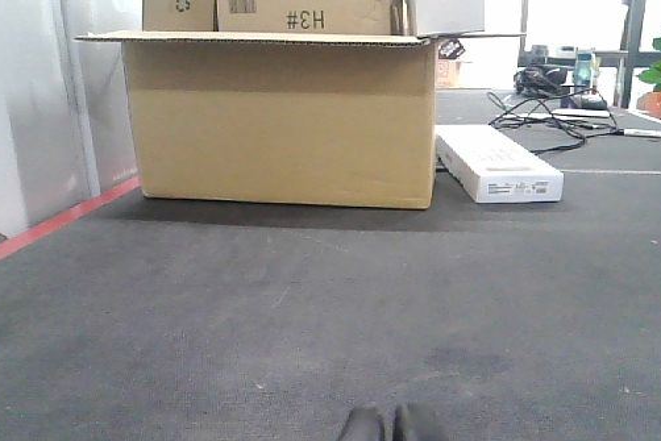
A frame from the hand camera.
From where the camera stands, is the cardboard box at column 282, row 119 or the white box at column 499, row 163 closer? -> The cardboard box
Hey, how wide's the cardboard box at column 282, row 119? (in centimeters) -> 24.7 cm
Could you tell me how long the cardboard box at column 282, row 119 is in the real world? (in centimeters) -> 44.6 cm
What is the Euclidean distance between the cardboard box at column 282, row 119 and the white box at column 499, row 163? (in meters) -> 0.375 m
